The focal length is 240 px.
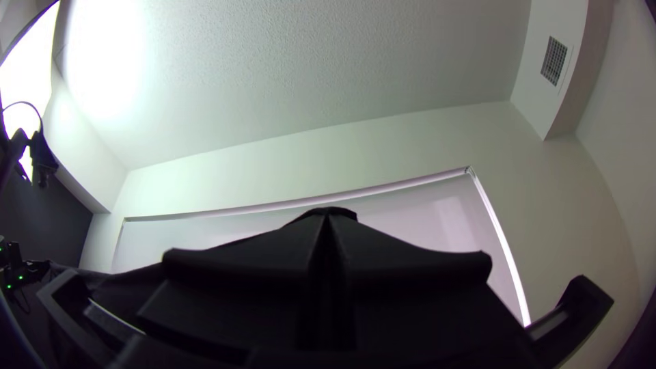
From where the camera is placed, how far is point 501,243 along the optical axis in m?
0.634

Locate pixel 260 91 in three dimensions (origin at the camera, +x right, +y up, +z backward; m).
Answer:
(-0.278, 0.263, -0.901)

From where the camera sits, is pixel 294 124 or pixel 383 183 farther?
pixel 294 124

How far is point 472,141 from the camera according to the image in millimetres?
896

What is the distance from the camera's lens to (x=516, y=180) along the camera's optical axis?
2.442ft

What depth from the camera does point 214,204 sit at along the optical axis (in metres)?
0.915

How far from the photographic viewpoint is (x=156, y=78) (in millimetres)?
779

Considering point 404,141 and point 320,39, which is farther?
point 404,141

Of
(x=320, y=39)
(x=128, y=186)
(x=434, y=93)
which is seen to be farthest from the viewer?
(x=128, y=186)

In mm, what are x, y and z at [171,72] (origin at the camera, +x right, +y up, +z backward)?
(-655, 351, -776)

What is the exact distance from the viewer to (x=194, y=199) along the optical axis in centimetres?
95.2

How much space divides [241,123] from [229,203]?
36.3 centimetres

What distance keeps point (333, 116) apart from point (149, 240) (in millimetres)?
1092

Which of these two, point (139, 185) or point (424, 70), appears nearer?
point (424, 70)

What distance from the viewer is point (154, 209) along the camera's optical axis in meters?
0.953

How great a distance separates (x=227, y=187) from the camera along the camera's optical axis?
957 millimetres

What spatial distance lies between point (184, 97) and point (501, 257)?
1.419 m

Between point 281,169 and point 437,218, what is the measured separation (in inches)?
25.52

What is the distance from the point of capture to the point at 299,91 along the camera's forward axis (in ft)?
3.002

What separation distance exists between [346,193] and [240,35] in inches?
27.45

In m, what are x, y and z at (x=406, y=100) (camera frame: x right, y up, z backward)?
(0.340, 0.249, -0.972)

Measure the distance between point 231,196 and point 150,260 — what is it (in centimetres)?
55.0

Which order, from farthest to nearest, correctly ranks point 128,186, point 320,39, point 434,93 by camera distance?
1. point 128,186
2. point 434,93
3. point 320,39
